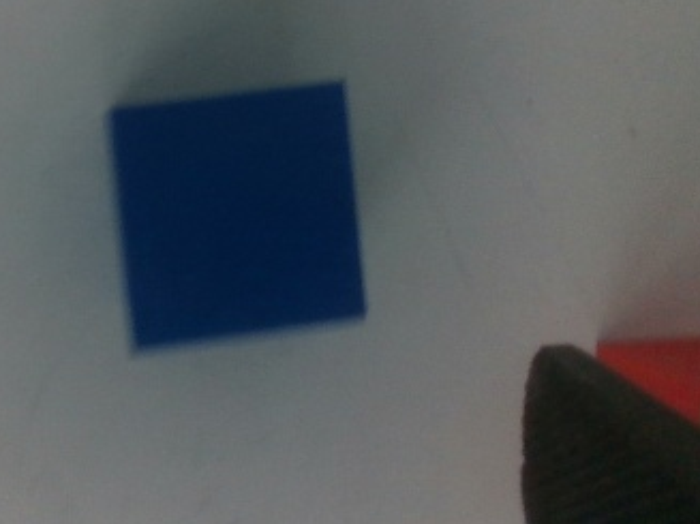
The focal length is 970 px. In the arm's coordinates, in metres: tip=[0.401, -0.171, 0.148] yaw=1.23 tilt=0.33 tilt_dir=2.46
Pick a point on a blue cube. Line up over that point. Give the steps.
Blue cube: at (234, 212)
Where the gripper would land: (179, 294)
Error right in the image ≈ 0.012 m
Error up in the image ≈ 0.017 m
Image right, in the arm's axes = (cos(yaw), sin(yaw)) = (cos(1.23), sin(1.23)) = (0.334, 0.942)
Image up, in the arm's axes = (-sin(yaw), cos(yaw)) = (-0.942, 0.334)
Move = error right · image right + error up · image up = 0.012 · (0.334, 0.942) + 0.017 · (-0.942, 0.334) = (-0.012, 0.017) m
Goal = tip + move = (0.401, -0.171) + (-0.012, 0.017) = (0.389, -0.154) m
Distance to move = √((-0.012)² + 0.017²) = 0.021 m
Lined up before moving (within 0.02 m)? 0.021 ≥ 0.02, so no
